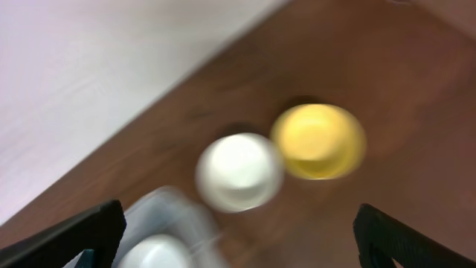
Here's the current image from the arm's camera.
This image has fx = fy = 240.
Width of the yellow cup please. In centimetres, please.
14.5 centimetres
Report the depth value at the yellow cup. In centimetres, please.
40.5 centimetres
